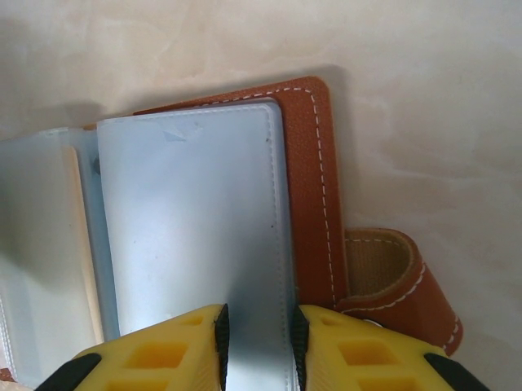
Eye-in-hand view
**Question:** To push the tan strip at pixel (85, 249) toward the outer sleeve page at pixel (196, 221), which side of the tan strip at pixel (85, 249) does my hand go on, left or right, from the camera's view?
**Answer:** left

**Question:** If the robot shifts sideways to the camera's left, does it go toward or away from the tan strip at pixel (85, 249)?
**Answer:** toward

